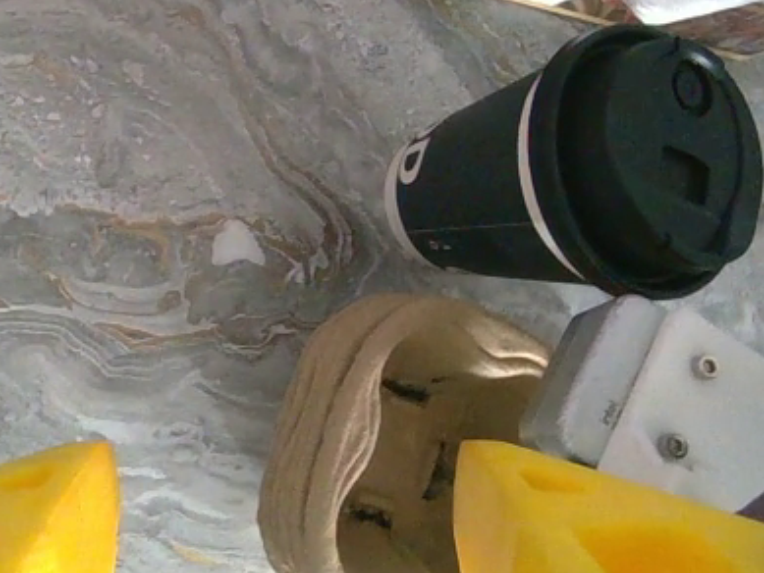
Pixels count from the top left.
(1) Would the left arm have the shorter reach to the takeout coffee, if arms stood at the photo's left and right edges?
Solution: no
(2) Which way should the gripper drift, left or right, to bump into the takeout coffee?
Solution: right
